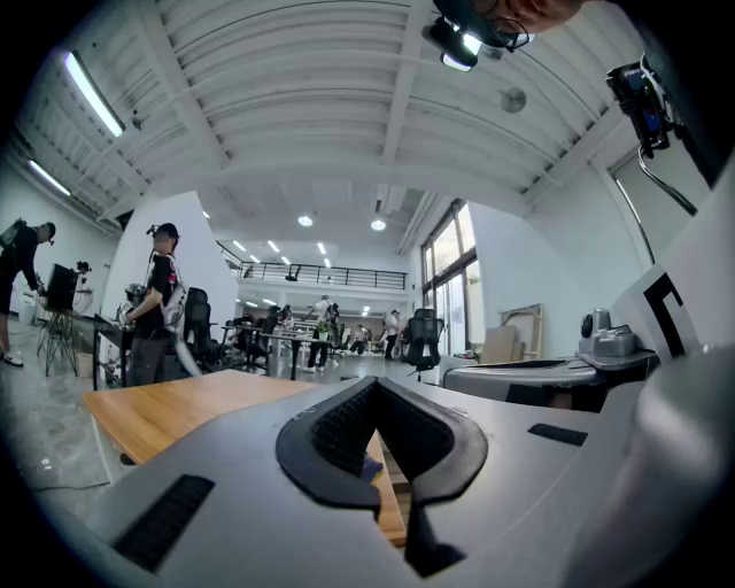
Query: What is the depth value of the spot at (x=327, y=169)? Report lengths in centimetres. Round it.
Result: 159 centimetres
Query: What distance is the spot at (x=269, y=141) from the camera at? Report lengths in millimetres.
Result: 1389 millimetres
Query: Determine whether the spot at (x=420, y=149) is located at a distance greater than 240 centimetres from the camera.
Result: No
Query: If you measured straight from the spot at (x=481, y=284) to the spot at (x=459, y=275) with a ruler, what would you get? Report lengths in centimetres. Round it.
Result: 133 centimetres
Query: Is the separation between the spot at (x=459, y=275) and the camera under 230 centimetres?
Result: No
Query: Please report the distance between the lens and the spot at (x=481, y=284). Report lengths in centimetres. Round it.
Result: 282 centimetres
